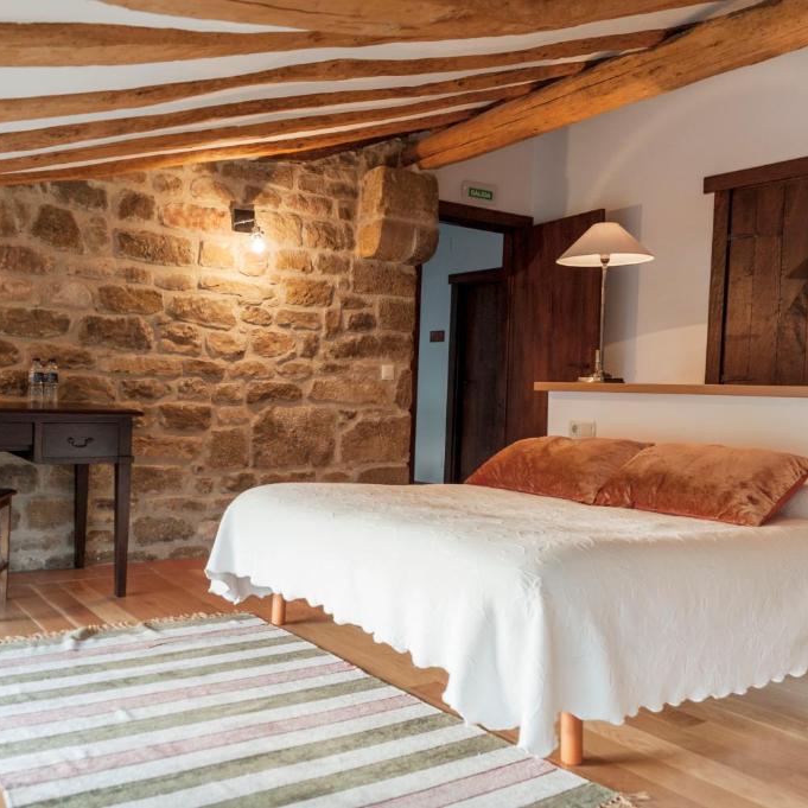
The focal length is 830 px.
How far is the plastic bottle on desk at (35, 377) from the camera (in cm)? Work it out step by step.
Edges: (36, 357), (36, 403)
Real size ~ 21.6 cm
Size in the image = 403 - 357 = 46 px
Distance = focal length * real size / size in the image = 830 * 21.6 / 46 = 389.7 cm
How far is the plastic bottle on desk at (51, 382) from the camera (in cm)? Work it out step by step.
Edges: (51, 359), (51, 404)
Real size ~ 21.3 cm
Size in the image = 404 - 359 = 45 px
Distance = focal length * real size / size in the image = 830 * 21.3 / 45 = 392.9 cm
